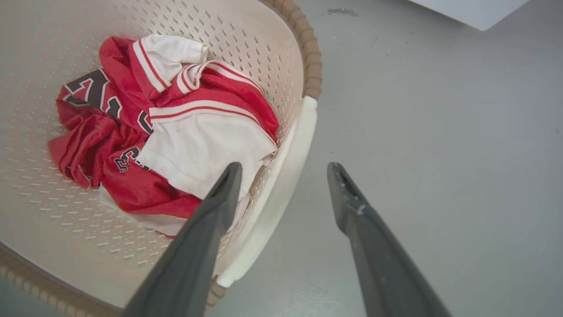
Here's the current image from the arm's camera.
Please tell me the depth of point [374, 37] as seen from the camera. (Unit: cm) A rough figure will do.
29 cm
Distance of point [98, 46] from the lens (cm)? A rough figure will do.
28 cm
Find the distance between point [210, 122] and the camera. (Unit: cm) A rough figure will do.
23 cm
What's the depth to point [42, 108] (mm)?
244 mm
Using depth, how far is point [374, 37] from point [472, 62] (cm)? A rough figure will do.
14 cm
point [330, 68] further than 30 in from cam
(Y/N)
N
